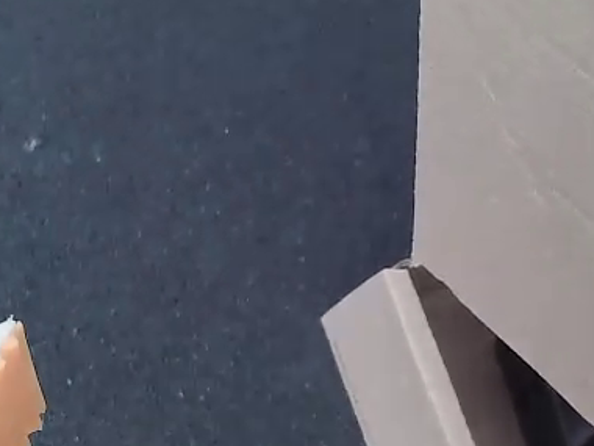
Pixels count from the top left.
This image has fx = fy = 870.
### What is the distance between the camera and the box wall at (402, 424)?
Approximately 21.6 cm.

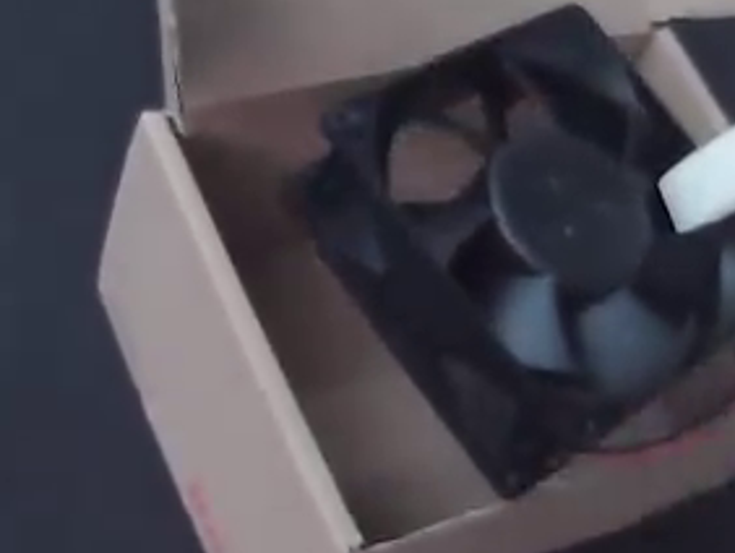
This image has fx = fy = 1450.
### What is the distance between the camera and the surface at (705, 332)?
Approximately 33.4 cm.

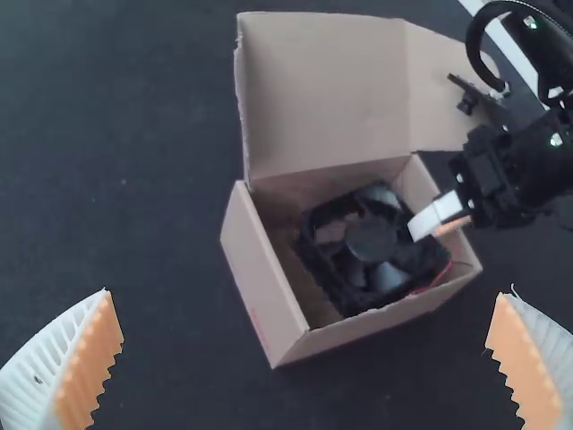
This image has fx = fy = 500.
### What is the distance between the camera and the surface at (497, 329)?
Approximately 12.3 cm.

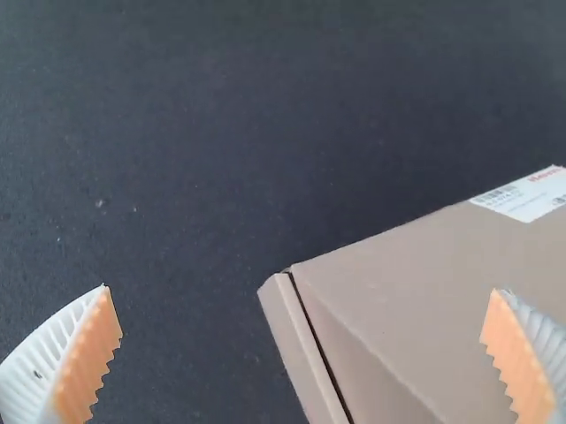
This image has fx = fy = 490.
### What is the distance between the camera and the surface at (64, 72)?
Approximately 29.4 cm.

